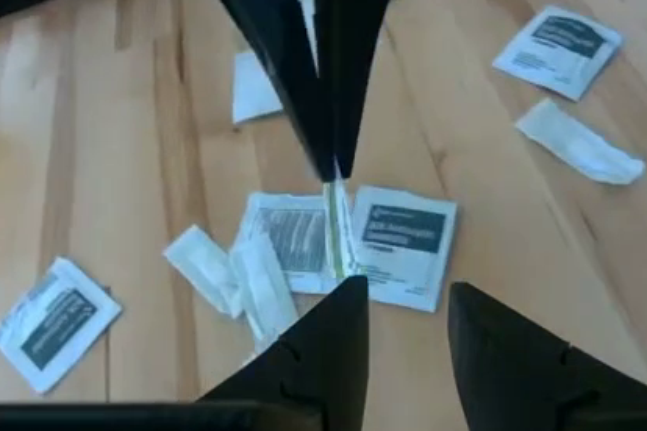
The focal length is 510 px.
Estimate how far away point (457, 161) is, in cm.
25.1
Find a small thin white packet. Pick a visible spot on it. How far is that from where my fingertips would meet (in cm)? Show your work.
Where the fingertips would meet: pixel (406, 302), depth ≈ 11.0 cm
Small thin white packet: pixel (547, 125), depth ≈ 25.0 cm
Ahead = object depth − fingertip depth = 25.0 − 11.0 = 14.0 cm
Right of the fingertips ≈ 8.3 cm
Down from the fingertips ≈ -6.2 cm
Distance = √(ahead² + right² + down²) = √(14.0² + 8.3² + (-6.2)²) = 17.4 cm
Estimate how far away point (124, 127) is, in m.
0.311
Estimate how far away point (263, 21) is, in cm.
13.0
